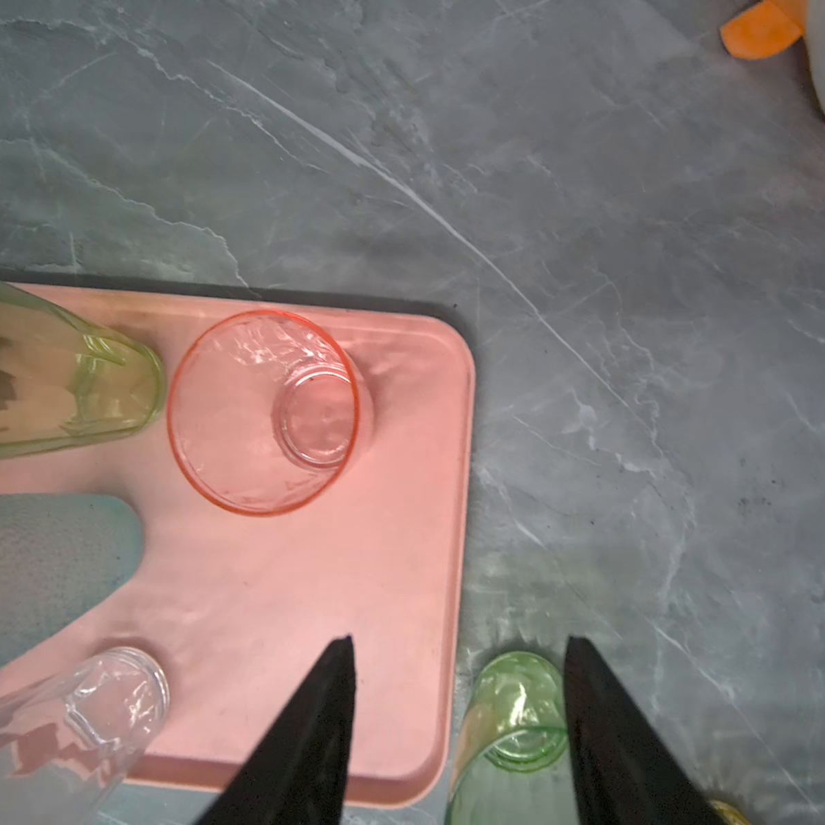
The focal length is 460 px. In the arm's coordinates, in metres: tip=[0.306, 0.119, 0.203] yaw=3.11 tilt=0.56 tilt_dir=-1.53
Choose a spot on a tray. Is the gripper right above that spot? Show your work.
Tray: at (408, 572)
Where the gripper would land: (460, 525)
Gap right in the picture ≈ -0.031 m
Gap up in the picture ≈ -0.028 m
Picture right, in the arm's axes = (cos(yaw), sin(yaw)) = (cos(3.11), sin(3.11)) = (-1.000, 0.032)
Picture up, in the arm's axes = (-sin(yaw), cos(yaw)) = (-0.032, -1.000)
Move = gap right × picture right + gap up × picture up = -0.031 × (-1.000, 0.032) + (-0.028) × (-0.032, -1.000) = (0.032, 0.027) m
New position = tip + move = (0.306, 0.119) + (0.032, 0.027) = (0.338, 0.146) m
Length of the move = √(0.032² + 0.027²) = 0.042 m
Lined up (within 0.02 m)? 0.042 ≥ 0.02, so no
